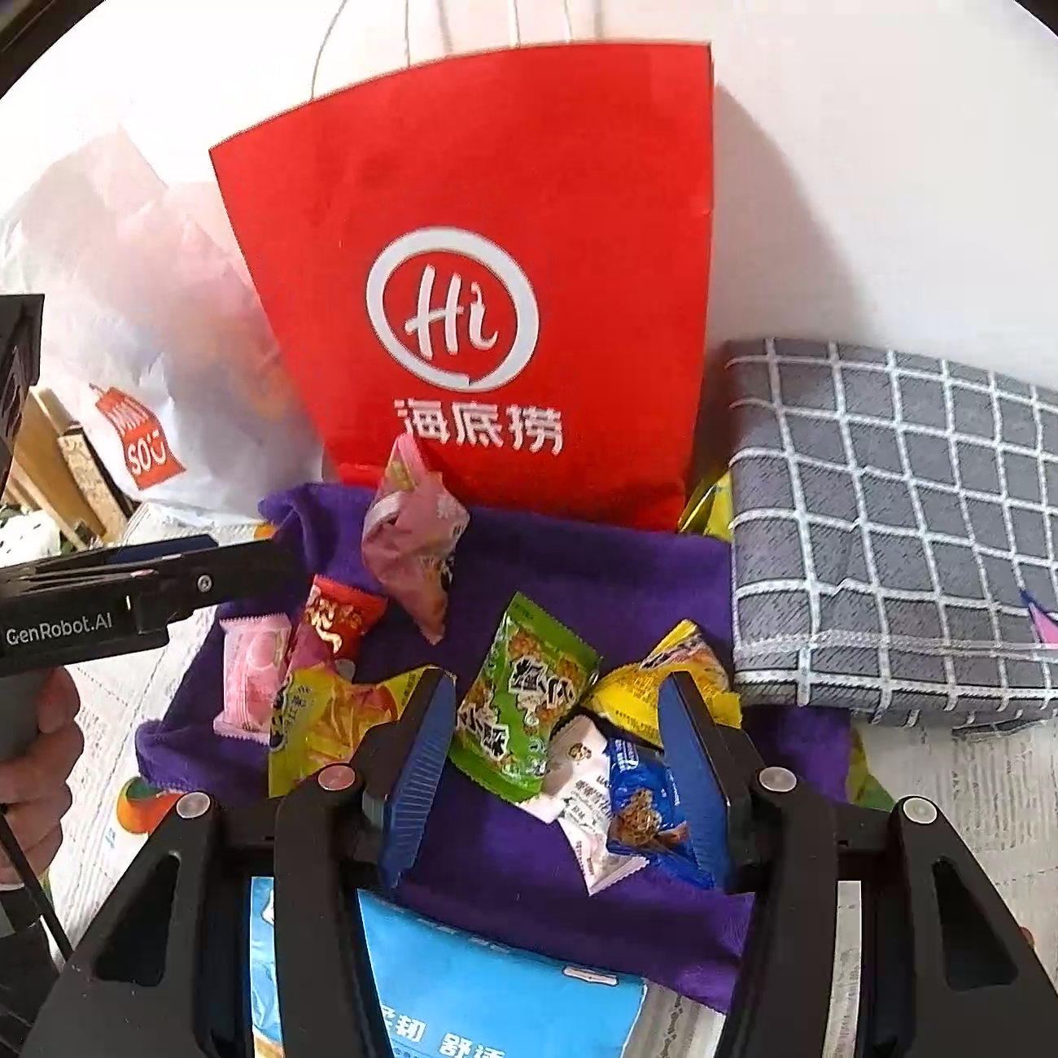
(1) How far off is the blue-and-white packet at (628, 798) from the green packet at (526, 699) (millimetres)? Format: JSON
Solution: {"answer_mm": 60}
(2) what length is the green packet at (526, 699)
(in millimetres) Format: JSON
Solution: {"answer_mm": 81}
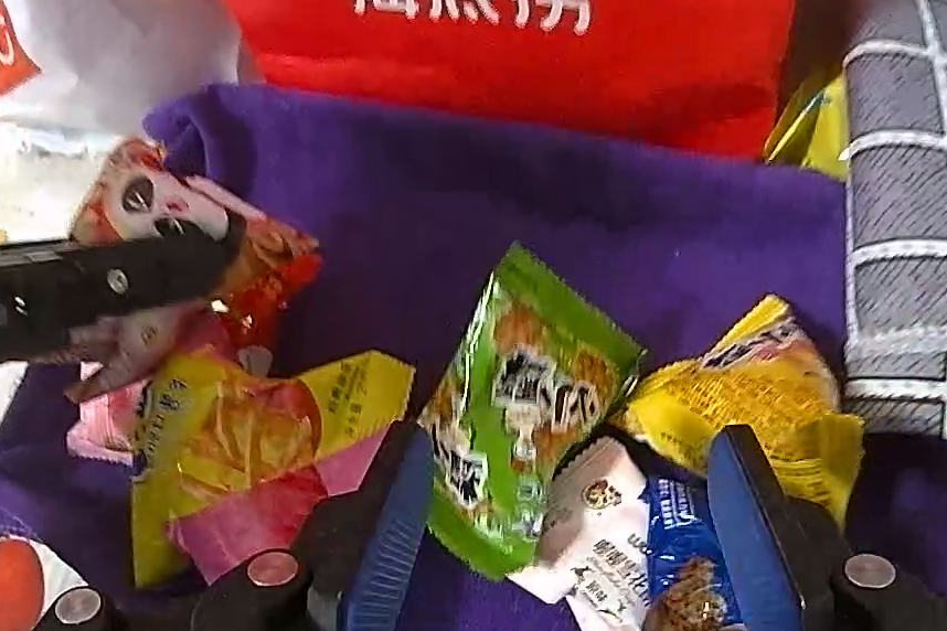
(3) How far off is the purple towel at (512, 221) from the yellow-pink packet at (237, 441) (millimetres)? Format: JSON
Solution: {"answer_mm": 133}
